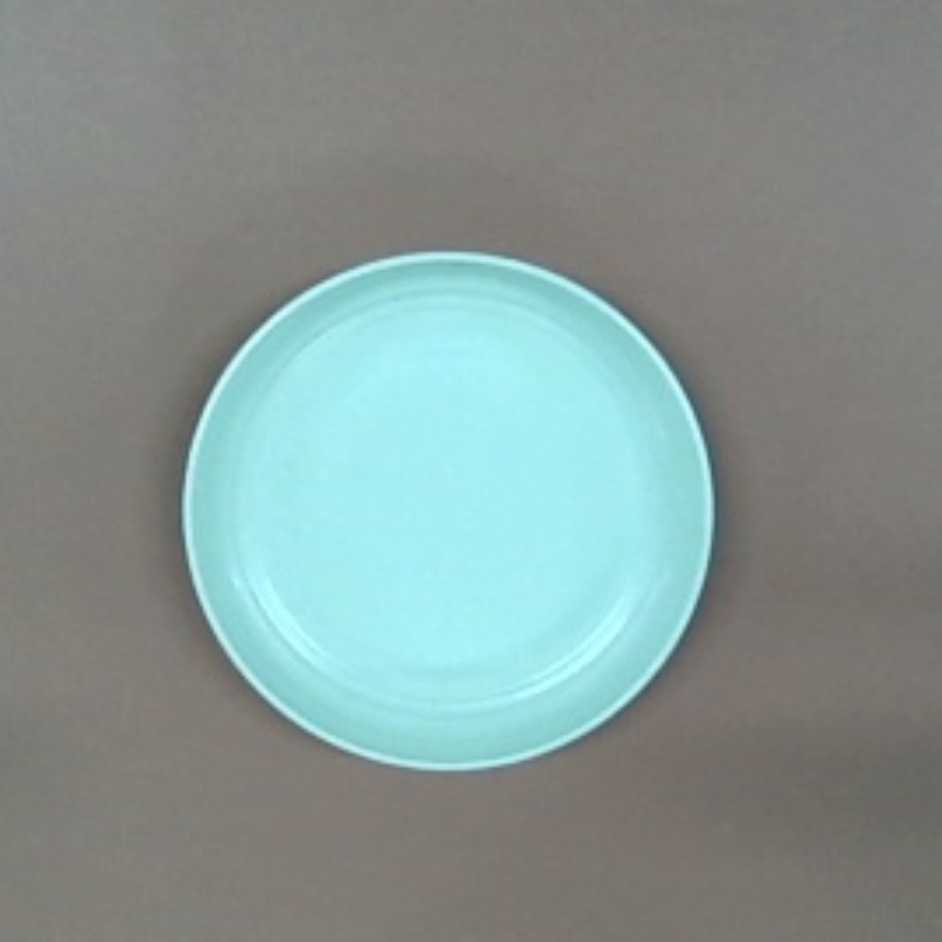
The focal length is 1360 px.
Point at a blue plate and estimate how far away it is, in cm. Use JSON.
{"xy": [449, 471], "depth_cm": 52.3}
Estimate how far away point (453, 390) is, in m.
0.517
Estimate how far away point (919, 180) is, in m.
0.504
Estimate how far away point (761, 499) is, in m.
0.530
